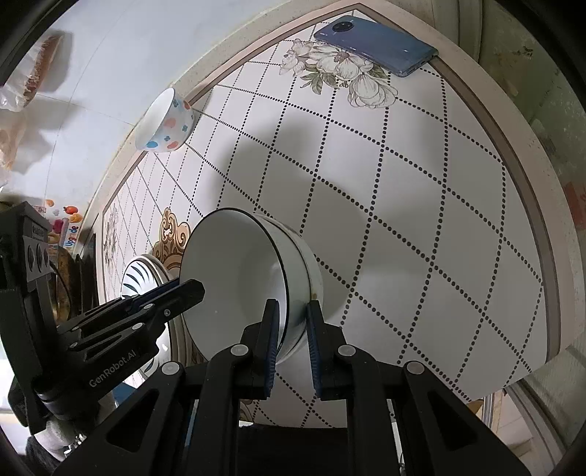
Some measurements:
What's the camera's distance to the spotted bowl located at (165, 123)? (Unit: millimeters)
259 millimeters or so.

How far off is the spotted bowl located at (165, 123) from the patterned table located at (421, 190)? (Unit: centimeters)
Looks like 33.9 centimeters.

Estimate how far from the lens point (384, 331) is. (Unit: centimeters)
About 16.7 centimeters from the camera.

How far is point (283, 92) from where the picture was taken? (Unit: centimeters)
Approximately 23.2 centimeters.

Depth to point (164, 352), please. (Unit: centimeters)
It's roughly 23.6 centimeters from the lens.

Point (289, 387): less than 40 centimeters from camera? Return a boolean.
True

